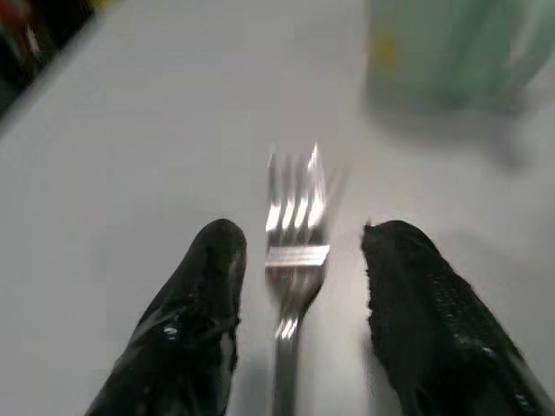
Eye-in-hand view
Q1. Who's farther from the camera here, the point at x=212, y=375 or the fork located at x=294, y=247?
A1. fork located at x=294, y=247

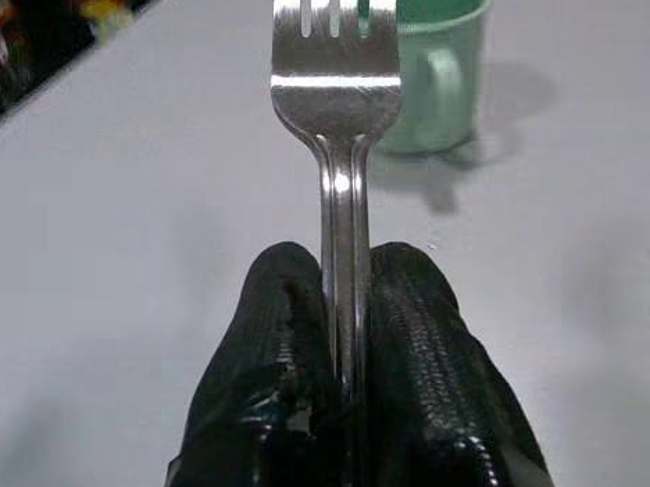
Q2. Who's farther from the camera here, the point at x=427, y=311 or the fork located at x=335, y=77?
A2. fork located at x=335, y=77

